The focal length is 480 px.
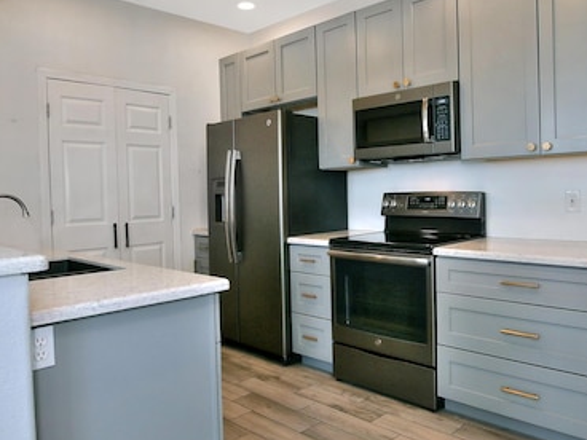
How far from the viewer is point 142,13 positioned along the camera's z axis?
159 inches

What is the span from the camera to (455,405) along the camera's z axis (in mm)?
2599

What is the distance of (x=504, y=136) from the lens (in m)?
2.52

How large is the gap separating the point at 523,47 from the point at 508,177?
0.78 metres

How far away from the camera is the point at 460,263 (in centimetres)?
244

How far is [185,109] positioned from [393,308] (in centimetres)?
261

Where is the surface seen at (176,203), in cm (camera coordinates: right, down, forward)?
(-100, -15, 426)

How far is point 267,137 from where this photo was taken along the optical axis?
3.40 m

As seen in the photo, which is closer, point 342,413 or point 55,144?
point 342,413

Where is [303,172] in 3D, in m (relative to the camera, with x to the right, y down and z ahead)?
(0.08, -0.34, 3.47)

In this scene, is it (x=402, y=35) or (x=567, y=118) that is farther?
(x=402, y=35)

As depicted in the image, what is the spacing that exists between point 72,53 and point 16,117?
64 centimetres

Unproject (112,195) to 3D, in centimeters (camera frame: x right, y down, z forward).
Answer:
(-141, -20, 390)

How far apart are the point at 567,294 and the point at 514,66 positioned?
121 centimetres

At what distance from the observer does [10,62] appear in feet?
11.2

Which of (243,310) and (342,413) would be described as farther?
(243,310)

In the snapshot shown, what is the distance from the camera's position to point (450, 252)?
2.47 metres

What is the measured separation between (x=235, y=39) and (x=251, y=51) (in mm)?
772

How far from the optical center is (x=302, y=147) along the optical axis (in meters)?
3.45

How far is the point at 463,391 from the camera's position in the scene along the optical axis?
2.48 meters

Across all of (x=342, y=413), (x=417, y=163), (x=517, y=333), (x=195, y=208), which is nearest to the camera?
(x=517, y=333)

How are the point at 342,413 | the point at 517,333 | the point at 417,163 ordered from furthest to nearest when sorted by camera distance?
the point at 417,163, the point at 342,413, the point at 517,333

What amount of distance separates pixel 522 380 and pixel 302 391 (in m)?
1.31
